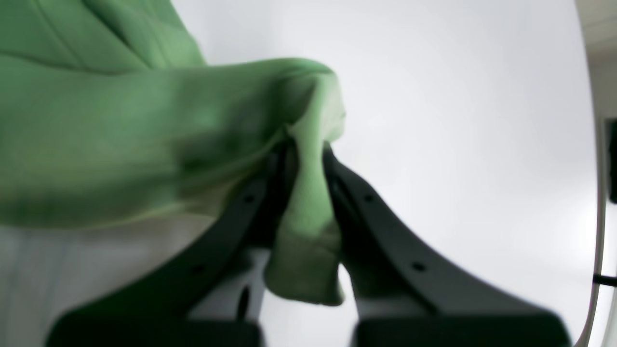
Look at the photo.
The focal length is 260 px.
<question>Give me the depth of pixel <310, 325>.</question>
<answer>183 mm</answer>
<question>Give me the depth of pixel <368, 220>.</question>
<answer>74 mm</answer>
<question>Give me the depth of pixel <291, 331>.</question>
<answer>178 mm</answer>
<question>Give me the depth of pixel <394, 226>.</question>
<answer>72 mm</answer>
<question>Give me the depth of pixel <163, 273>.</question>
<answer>57 mm</answer>
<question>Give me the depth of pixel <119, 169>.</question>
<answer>123 mm</answer>
